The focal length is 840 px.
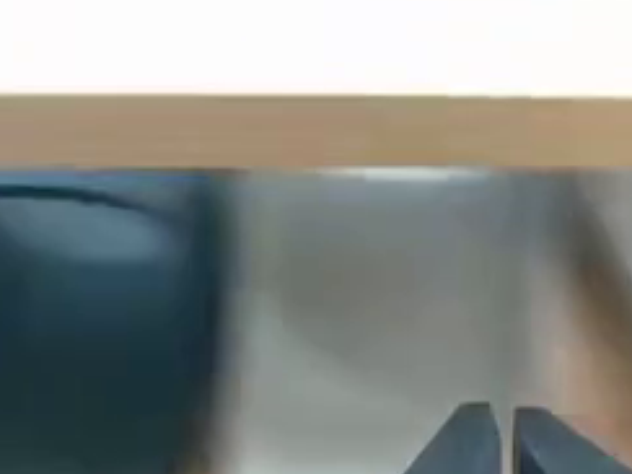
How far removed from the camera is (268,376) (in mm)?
240

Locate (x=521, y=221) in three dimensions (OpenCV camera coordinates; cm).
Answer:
(7.0, -0.5, 28.1)

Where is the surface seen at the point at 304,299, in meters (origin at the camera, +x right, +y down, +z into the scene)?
(-0.003, 0.019, 0.258)

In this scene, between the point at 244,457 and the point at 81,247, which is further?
the point at 81,247

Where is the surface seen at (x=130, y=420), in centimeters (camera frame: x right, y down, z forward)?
(-4.8, 4.9, 22.9)

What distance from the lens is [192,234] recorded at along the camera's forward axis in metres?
0.279

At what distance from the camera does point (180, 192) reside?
0.295m

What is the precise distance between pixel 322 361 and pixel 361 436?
0.027m

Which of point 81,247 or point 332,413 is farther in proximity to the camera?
point 81,247

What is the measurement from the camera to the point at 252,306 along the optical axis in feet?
0.845

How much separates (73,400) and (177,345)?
3.1 cm

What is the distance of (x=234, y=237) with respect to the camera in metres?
0.279

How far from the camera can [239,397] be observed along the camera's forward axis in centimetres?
23.6

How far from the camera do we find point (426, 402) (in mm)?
231

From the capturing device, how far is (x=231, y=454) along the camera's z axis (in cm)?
22.4

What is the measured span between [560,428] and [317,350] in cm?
15.5

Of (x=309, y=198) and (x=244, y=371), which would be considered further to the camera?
(x=309, y=198)

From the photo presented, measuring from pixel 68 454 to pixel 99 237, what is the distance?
0.079m

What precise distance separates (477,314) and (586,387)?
1.55 inches

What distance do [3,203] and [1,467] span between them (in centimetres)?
9.9

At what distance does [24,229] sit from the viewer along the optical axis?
281 millimetres
